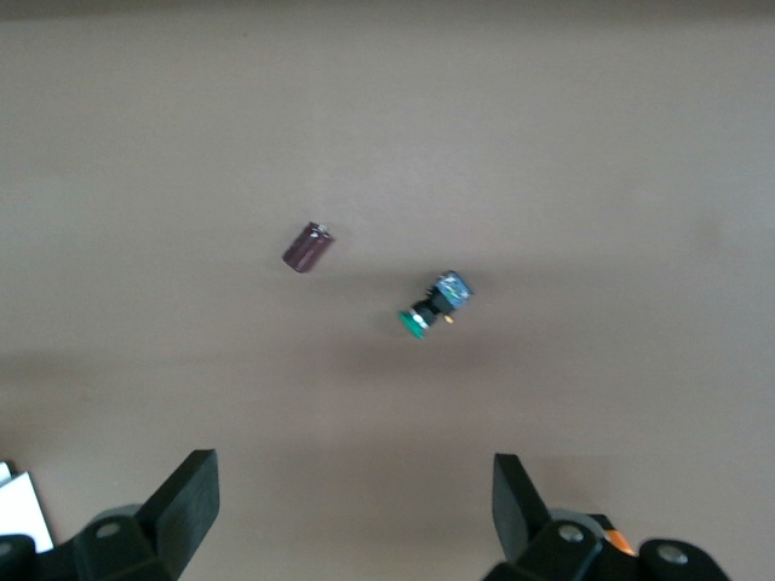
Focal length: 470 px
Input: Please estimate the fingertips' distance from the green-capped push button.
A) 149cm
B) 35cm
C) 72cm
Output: B
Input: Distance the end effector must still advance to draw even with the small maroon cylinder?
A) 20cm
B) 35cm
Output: B
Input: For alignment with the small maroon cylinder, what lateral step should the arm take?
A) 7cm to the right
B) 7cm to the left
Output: B
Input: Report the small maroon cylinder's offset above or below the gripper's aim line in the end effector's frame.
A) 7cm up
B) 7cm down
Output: A
